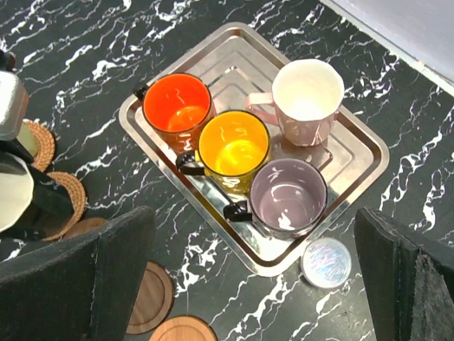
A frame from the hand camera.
> To grasp the small lidded jar, what opening width is needed?
1. 0.057 m
2. 0.032 m
1.
> which is nearer, the steel tray or the small lidded jar
1. the small lidded jar
2. the steel tray
1.
> Judging from the image, how far is the steel tray at (x=363, y=149) from the small lidded jar at (x=328, y=262)?
1. 0.086 m
2. 0.182 m
2.
